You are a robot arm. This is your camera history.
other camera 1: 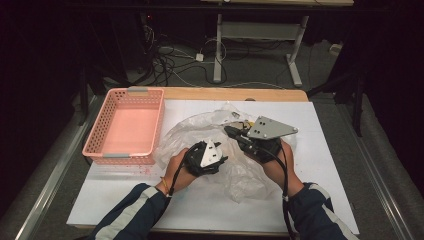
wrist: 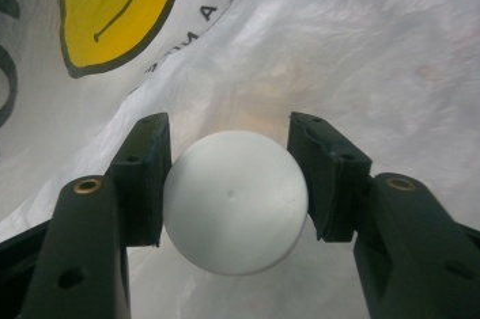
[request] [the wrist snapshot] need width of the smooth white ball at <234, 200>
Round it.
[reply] 5 cm
